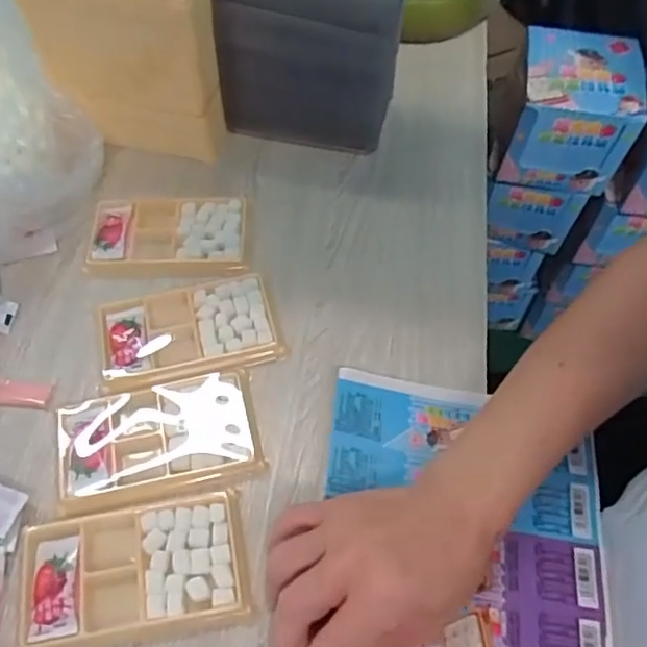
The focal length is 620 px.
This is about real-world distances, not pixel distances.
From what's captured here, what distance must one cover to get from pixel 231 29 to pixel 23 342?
29.8 centimetres

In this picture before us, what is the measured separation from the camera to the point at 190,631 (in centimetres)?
34.9

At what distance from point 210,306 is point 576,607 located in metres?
0.31

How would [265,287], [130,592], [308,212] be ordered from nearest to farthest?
[130,592]
[265,287]
[308,212]

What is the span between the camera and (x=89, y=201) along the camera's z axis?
510 millimetres

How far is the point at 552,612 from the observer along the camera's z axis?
1.199 ft

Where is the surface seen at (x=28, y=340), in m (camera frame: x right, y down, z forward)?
(-0.226, 0.013, 0.459)

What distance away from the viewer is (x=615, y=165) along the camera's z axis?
86.0cm

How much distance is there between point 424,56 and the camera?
667 millimetres

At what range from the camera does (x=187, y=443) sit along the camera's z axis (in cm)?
41.0

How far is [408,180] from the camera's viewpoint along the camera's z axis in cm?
56.0

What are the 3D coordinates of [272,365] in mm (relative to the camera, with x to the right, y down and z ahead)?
(-37, 30, 442)

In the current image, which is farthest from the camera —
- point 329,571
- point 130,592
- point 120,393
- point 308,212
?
point 308,212

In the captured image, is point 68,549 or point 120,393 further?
point 120,393

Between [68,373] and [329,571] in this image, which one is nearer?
[329,571]

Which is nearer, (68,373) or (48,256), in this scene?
(68,373)

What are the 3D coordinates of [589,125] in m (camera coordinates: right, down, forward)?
(0.336, -0.251, 0.809)

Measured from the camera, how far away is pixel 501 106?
1.03 m

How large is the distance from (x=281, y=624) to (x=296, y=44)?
0.42m

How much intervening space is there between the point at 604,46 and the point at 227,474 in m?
0.81

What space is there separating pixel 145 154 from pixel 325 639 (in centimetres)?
43.9

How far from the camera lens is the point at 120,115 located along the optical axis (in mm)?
536

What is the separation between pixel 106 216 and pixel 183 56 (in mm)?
145
